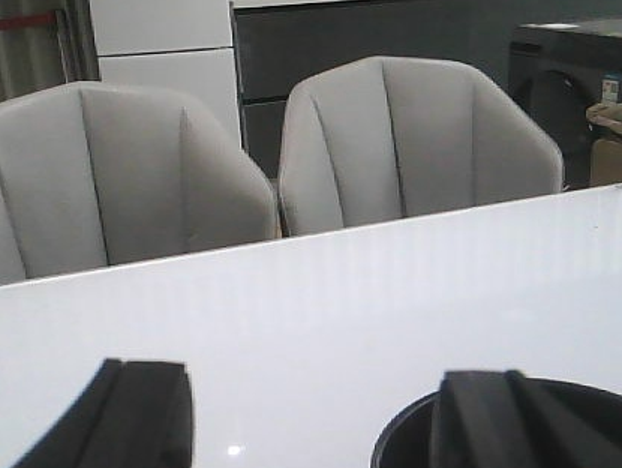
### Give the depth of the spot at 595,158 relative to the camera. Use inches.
76.3

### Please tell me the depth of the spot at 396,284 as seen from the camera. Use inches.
30.6

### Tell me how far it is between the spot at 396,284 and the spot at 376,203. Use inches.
19.1

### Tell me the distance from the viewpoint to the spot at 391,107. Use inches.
49.7

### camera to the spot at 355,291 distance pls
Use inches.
30.2

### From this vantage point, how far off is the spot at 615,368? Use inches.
23.7

